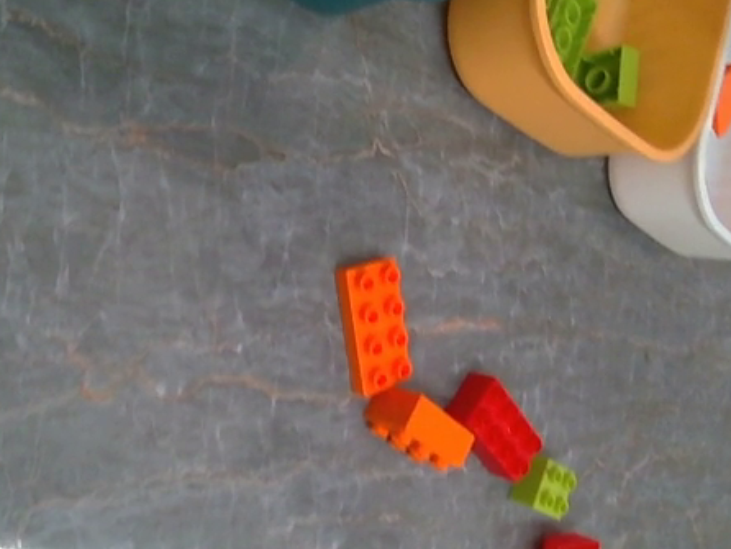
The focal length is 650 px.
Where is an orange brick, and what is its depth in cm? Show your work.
Position in the image: (367, 287)
Endpoints: (366, 262), (383, 389)
Size in pixels = sqrt((383 - 366)^2 + (389 - 262)^2) = 128 px
Physical size ≈ 6.2 cm
Depth = focal length * physical size / size in pixels = 650 * 6.2 / 128 = 31.5 cm
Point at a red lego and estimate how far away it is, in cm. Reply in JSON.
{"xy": [507, 448], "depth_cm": 36.7}
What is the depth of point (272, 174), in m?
0.28
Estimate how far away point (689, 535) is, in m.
0.55
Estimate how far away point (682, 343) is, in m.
0.51
